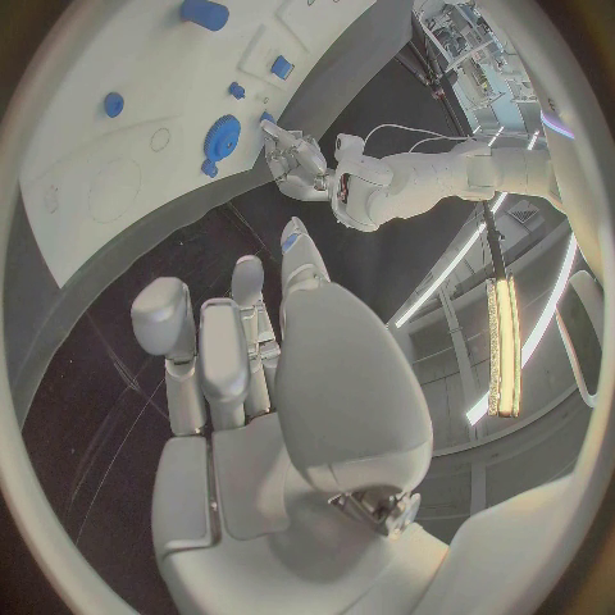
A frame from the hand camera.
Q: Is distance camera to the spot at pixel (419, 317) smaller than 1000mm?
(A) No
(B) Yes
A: (A) No
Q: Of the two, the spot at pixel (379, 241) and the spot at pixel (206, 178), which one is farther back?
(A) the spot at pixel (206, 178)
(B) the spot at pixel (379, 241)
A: (B) the spot at pixel (379, 241)
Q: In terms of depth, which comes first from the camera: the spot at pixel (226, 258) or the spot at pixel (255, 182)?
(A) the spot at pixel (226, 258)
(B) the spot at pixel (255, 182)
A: (B) the spot at pixel (255, 182)
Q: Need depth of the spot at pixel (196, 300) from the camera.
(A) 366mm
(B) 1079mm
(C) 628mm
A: (C) 628mm
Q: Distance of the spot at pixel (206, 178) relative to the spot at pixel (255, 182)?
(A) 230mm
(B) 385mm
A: (A) 230mm
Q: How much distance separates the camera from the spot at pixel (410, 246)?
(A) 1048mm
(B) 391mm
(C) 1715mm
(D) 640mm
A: (A) 1048mm
